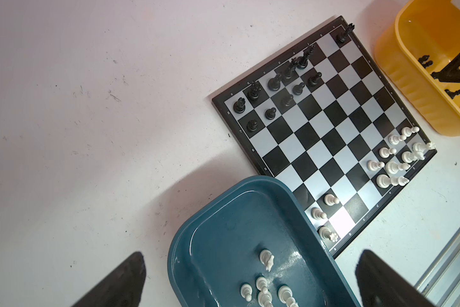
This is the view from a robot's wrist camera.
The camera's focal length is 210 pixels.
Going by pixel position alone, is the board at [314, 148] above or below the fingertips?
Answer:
The board at [314, 148] appears above the fingertips in the camera image.
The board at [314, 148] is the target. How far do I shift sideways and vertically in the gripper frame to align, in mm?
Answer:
Move the gripper 106 millimetres right and 67 millimetres down.
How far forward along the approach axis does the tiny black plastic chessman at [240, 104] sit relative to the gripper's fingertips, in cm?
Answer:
23.4 centimetres or so.
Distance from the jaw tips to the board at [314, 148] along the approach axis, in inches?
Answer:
About 9.2 inches, forward only.
